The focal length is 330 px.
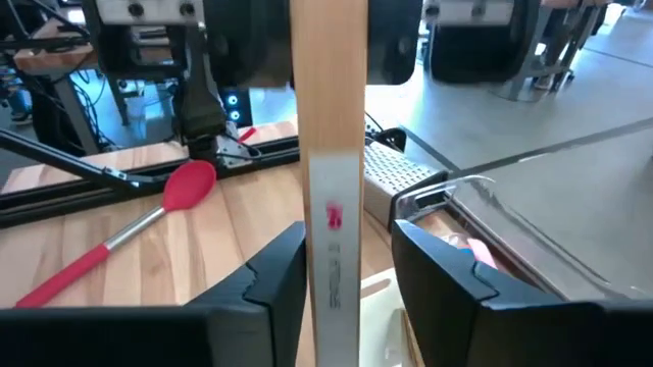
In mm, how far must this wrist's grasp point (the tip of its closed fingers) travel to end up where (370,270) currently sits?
388

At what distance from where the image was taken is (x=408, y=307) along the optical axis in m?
0.093

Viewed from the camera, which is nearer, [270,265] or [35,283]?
[270,265]

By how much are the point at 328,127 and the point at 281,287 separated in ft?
0.113

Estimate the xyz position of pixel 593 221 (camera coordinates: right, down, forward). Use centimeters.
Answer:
(149.6, 23.2, 183.2)

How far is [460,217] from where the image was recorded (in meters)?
0.558

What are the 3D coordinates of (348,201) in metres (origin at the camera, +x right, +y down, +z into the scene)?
(0.006, 0.005, 0.080)

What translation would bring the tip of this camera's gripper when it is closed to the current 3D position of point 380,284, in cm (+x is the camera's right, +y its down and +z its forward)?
(5.3, 10.2, 27.4)

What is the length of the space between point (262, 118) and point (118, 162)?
2.004 metres

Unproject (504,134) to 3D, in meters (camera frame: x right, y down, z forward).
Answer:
(1.409, -0.363, 2.593)

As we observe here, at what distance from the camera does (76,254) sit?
1.608ft

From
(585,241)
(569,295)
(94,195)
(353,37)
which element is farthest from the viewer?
(585,241)

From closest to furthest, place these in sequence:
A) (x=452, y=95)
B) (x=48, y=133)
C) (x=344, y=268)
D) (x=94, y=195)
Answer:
(x=344, y=268) → (x=94, y=195) → (x=48, y=133) → (x=452, y=95)

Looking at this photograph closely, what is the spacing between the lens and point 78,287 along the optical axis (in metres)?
0.444

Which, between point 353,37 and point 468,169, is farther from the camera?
point 468,169

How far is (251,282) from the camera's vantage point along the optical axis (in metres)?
0.066

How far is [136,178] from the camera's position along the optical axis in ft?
1.935

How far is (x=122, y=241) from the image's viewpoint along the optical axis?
0.505 meters

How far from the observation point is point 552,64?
3061mm

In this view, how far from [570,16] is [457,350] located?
3.639 metres

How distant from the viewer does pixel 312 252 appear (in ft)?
0.281

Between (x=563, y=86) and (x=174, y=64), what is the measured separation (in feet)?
13.650

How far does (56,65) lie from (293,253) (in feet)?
5.318

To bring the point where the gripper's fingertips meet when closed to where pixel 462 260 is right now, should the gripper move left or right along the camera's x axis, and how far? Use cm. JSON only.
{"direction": "right", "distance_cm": 2.1}

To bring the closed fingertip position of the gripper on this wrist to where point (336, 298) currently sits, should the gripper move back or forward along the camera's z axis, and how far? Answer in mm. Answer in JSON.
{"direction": "back", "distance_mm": 18}

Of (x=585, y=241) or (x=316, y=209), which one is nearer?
(x=316, y=209)

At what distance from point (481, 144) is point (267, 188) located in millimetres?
2243
